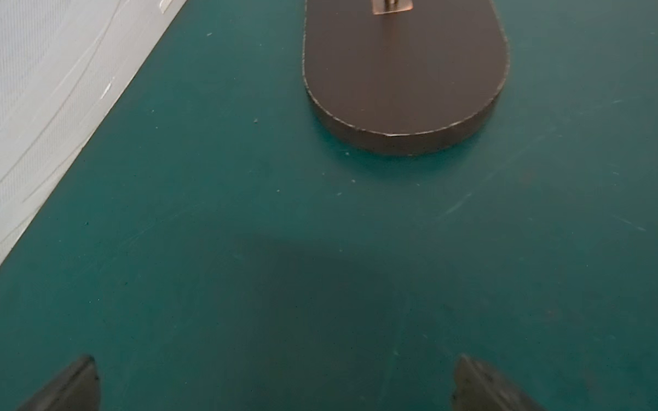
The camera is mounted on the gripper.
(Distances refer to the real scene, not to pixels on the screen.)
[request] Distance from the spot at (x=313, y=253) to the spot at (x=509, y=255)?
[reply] 9.0 cm
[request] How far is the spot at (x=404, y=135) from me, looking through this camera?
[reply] Roughly 19.9 cm from the viewpoint.
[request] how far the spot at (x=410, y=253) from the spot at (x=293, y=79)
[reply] Close to 13.7 cm.
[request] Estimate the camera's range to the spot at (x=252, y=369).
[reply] Depth: 16.9 cm.
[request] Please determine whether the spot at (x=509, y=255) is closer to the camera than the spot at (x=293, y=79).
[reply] Yes
